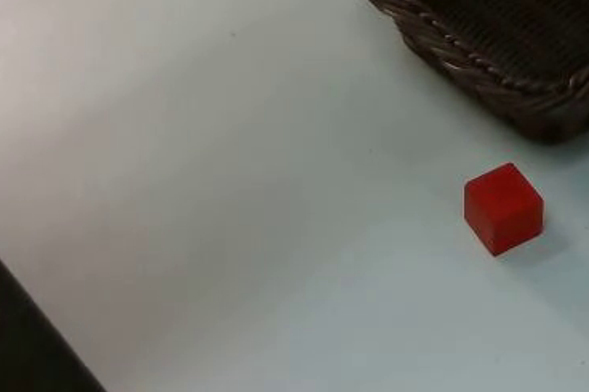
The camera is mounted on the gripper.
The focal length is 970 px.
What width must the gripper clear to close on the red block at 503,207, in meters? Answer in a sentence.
The span of the red block at 503,207 from edge to edge is 0.04m.
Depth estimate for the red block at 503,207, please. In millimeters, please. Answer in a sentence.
The red block at 503,207 has a depth from the camera of 469mm.
